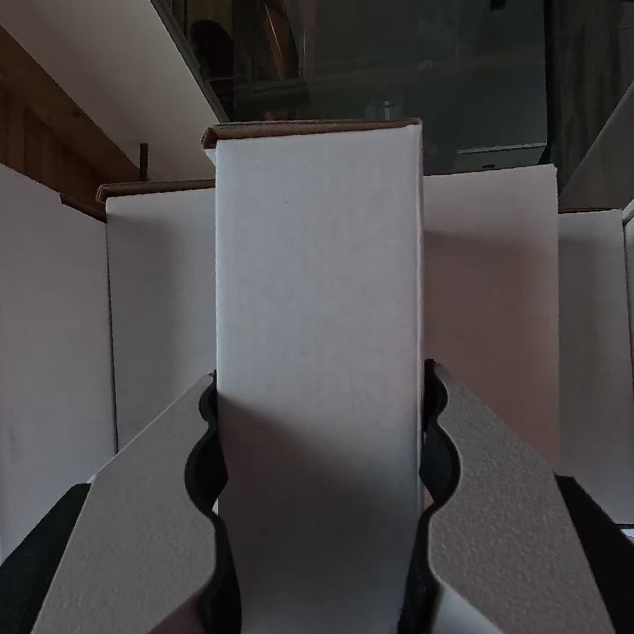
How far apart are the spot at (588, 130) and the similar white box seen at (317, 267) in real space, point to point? Estimated: 425.9 cm.
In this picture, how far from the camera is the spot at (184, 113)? Around 323.4 cm.
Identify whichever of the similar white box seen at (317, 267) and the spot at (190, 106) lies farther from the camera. Farther: the spot at (190, 106)
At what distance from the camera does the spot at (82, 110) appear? Approximately 318.1 cm.
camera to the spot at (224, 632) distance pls Depth: 6.8 cm.
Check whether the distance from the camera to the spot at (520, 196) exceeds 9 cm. Yes
